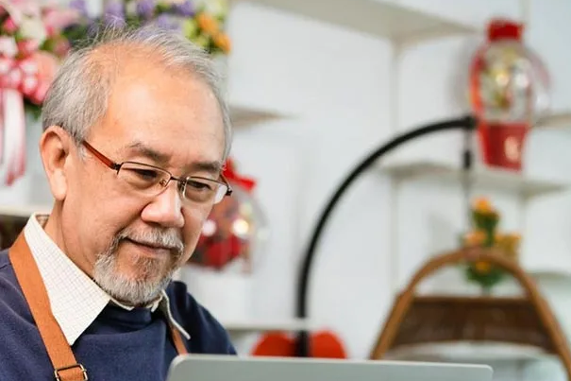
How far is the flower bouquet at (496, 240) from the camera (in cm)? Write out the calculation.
Endpoints: (491, 202), (471, 282)
Physical span: about 25.7 cm
Span in the image = sqrt((491 - 471)^2 + (282 - 202)^2) = 82 px
Focal length: about 1180 px
Distance from the camera = focal length * physical span / span in the image = 1180 * 25.7 / 82 = 369.8 cm
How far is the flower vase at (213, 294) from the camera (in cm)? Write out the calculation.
Endpoints: (179, 279), (252, 279)
Physical span: about 17.2 cm
Span in the image = 252 - 179 = 73 px
Distance from the camera = focal length * physical span / span in the image = 1180 * 17.2 / 73 = 278.0 cm
